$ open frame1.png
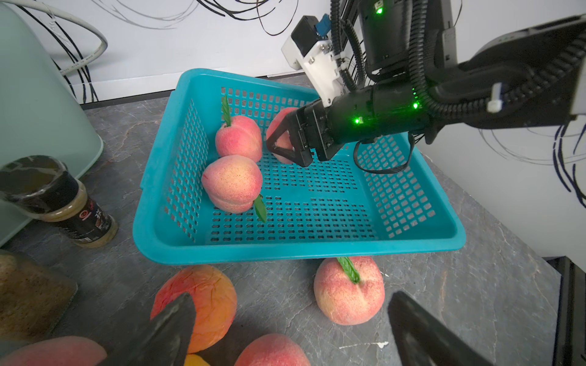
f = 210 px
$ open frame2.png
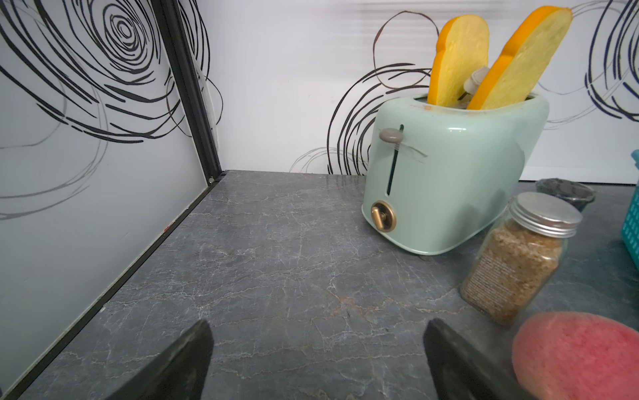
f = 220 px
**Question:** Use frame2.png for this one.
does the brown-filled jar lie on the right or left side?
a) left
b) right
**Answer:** b)

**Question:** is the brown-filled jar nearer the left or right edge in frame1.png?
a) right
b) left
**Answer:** b)

